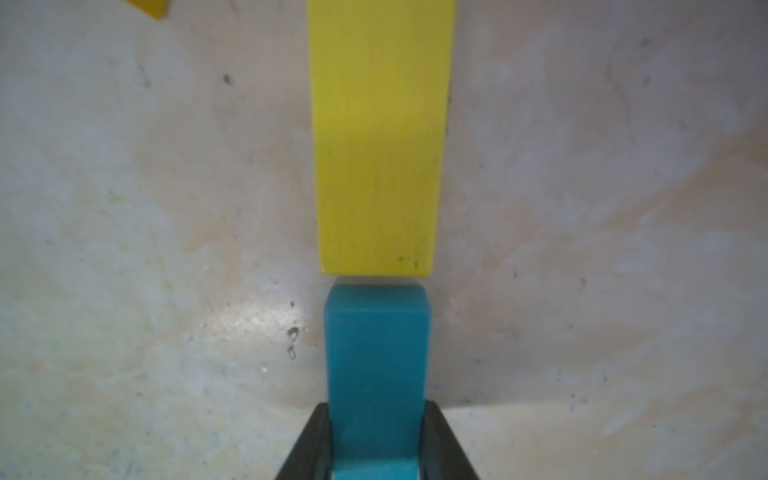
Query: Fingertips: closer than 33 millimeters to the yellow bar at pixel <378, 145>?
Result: No.
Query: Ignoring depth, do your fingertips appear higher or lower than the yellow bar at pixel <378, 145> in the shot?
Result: Lower.
